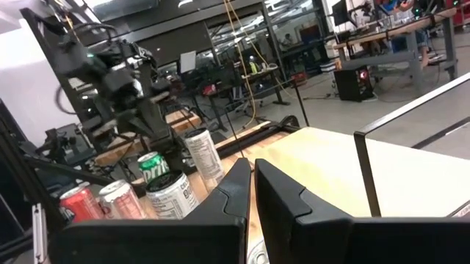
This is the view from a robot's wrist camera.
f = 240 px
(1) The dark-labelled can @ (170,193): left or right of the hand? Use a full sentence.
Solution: From the hand's current position, the dark-labelled can @ (170,193) is to the left.
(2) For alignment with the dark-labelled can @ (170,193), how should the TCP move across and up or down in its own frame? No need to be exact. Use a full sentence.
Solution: To center the dark-labelled can @ (170,193) on the tool axis, the gripper moves 9 centimetres left and 13 centimetres down.
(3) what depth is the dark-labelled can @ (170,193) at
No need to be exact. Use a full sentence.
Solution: The dark-labelled can @ (170,193) appears at a camera distance of 30 centimetres.
